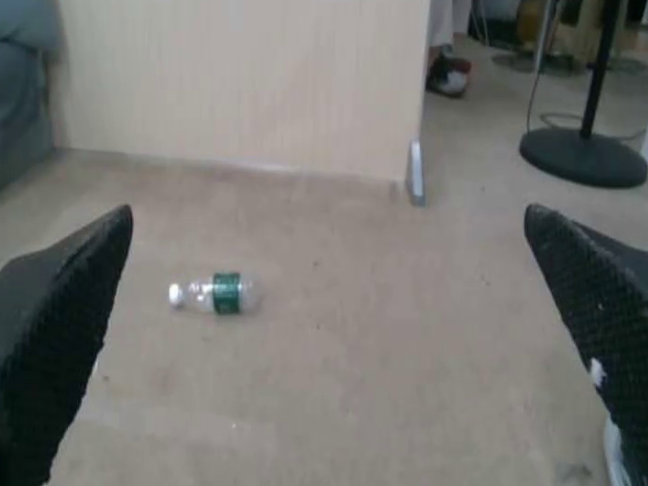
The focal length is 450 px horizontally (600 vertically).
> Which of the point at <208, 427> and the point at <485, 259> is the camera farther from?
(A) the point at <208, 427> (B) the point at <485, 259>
B
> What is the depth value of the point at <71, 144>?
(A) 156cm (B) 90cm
A
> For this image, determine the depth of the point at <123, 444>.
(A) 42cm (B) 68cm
B
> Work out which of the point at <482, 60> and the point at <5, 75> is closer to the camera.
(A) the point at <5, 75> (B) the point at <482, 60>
A
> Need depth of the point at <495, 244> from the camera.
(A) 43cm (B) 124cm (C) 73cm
B
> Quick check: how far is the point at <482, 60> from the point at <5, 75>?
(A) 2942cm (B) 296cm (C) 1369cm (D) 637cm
B
